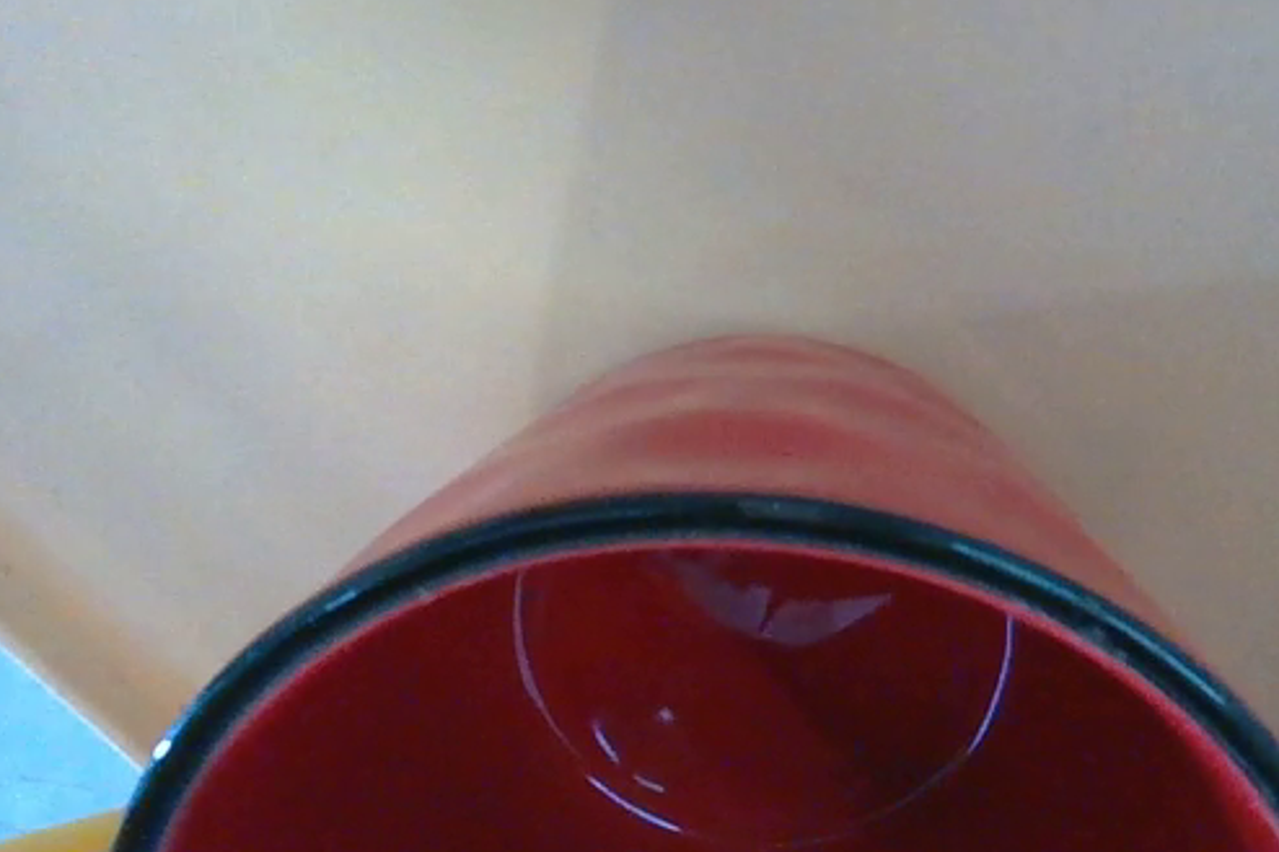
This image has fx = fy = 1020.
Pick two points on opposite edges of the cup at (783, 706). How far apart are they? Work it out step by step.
Actual size ≈ 6.1 cm
Edge pixels: (192, 706), (1241, 706)
Apparent size = 1241 - 192 = 1049 px
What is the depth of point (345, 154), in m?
0.135
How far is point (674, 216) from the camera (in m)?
0.134
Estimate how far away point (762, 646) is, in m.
0.133
